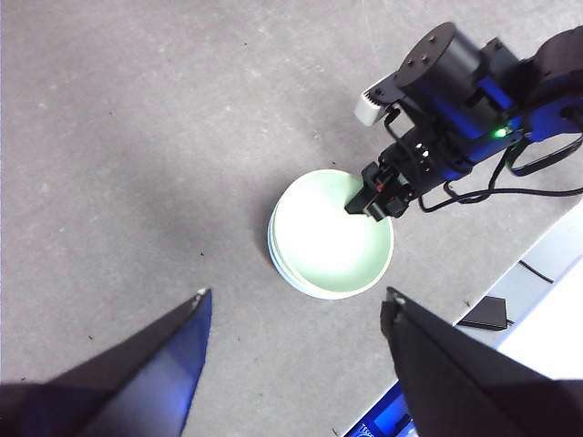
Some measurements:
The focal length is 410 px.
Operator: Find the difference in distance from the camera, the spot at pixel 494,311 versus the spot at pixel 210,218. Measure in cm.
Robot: 77.3
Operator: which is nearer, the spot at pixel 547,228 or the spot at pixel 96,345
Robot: spot at pixel 96,345
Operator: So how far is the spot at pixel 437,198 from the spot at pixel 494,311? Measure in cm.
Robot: 89.2
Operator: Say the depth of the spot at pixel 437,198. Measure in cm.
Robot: 57.4
